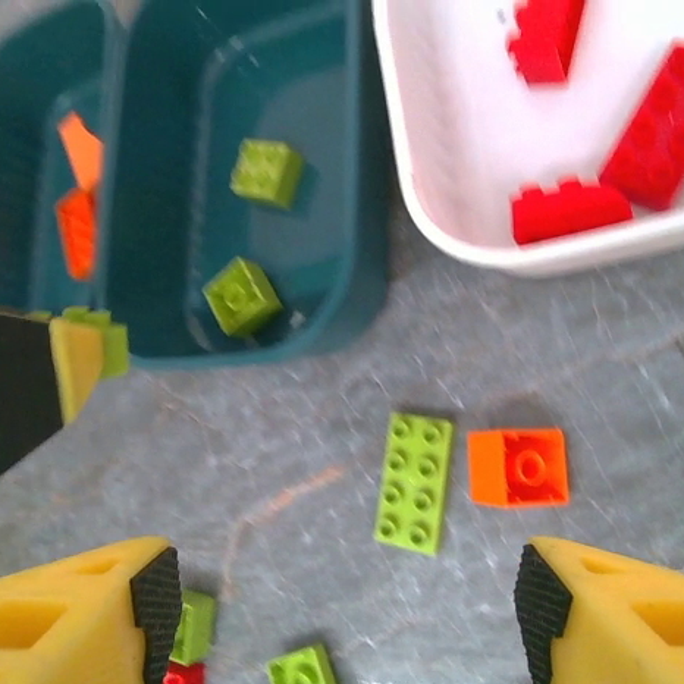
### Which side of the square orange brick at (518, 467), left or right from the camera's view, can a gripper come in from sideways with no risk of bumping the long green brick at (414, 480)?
right

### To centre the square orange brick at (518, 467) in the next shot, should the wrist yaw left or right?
right

